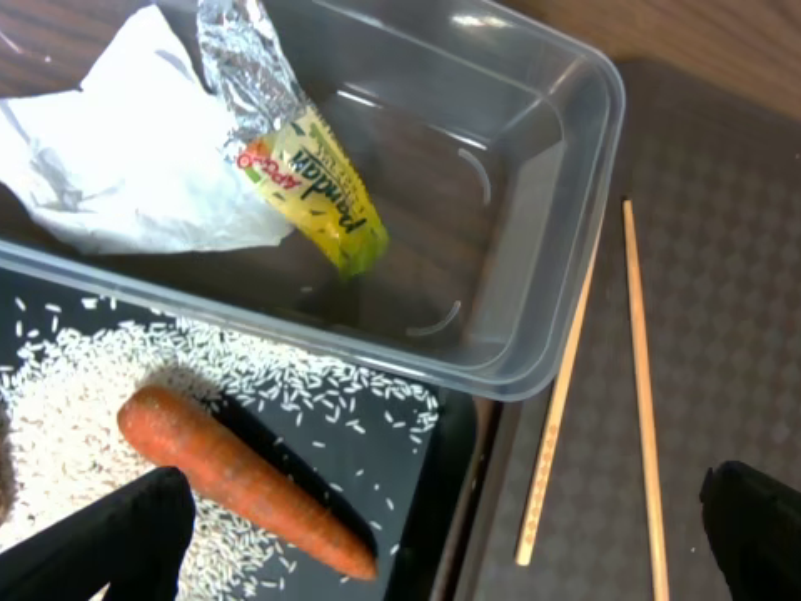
Q1. Along whichever side is longest, how long is the carrot at (172, 433)?
A1. approx. 13.1 cm

